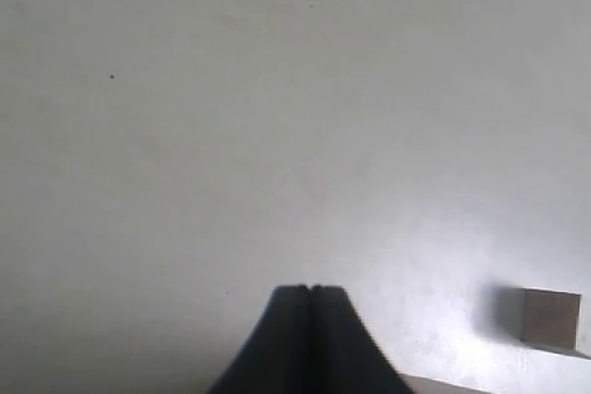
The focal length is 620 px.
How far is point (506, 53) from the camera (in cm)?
46.0
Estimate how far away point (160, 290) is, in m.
0.235
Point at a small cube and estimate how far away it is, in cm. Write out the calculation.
Pixel: (560, 320)
Endpoints: (557, 353), (564, 293)
Span in pixels = √((564 − 557)² + (353 − 293)²) = 60 px
Actual span ≈ 4.2 cm
Distance = focal length × actual span ÷ span in pixels = 620 × 4.2 ÷ 60 = 43.4 cm
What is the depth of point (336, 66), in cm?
31.7
